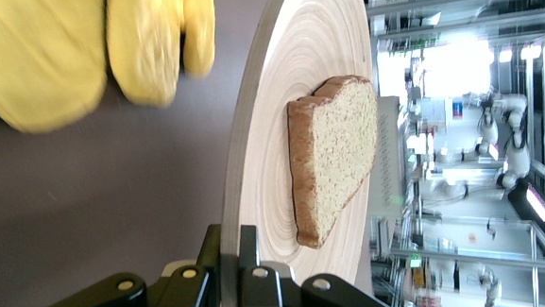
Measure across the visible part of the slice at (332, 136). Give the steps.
Physical size ≈ 11.2 cm
Edges: (330, 79), (337, 216)
Apparent size = sqrt((337 - 330)^2 + (216 - 79)^2) = 137 px
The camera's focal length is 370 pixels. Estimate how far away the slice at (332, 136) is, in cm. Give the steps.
Depth = focal length * physical size / apparent size = 370 * 11.2 / 137 = 30.2 cm
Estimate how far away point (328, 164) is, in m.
0.28
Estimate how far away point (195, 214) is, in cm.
37.8
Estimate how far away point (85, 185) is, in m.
0.26
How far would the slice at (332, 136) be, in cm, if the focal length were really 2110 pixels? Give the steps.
Depth = focal length * physical size / apparent size = 2110 * 11.2 / 137 = 172.5 cm
